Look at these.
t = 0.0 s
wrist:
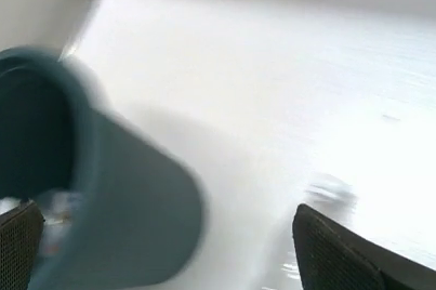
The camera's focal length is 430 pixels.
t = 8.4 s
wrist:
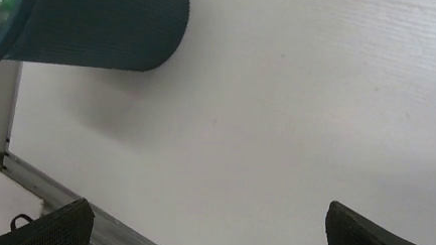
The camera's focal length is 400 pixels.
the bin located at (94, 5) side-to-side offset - left 12.7 cm
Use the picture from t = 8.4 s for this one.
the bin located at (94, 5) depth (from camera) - 39.5 cm
